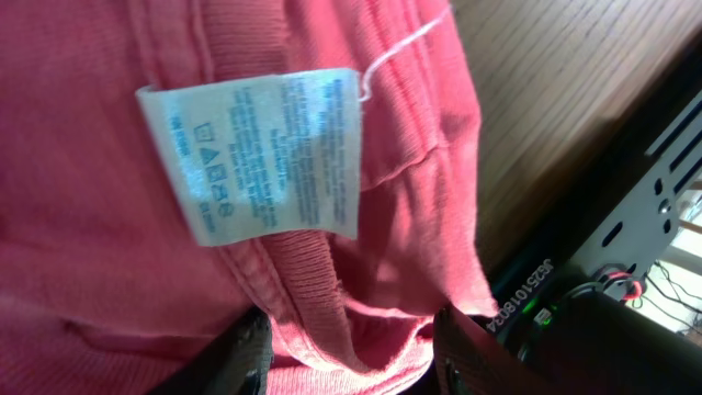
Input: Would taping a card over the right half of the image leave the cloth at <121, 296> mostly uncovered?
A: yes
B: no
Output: A
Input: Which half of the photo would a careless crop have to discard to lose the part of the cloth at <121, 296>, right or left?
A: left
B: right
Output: A
